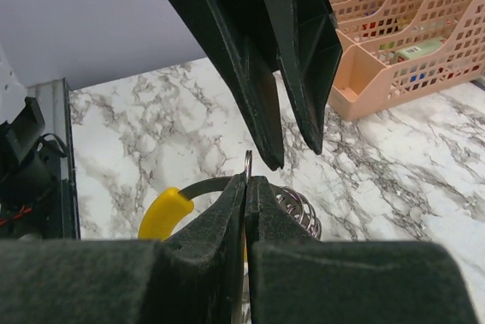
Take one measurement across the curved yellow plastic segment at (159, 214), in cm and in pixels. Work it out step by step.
Real size ≈ 1.6 cm
Edge pixels: (150, 206), (174, 227)
Size in the image = sqrt((174 - 150)^2 + (227 - 206)^2) = 32 px
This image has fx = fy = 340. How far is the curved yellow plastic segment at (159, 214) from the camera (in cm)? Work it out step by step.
Depth = focal length * real size / size in the image = 340 * 1.6 / 32 = 17.0 cm
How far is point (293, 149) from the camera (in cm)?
51.6
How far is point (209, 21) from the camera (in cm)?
15.8
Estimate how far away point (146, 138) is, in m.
0.540
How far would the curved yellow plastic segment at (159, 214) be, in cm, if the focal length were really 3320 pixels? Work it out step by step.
Depth = focal length * real size / size in the image = 3320 * 1.6 / 32 = 166.0 cm
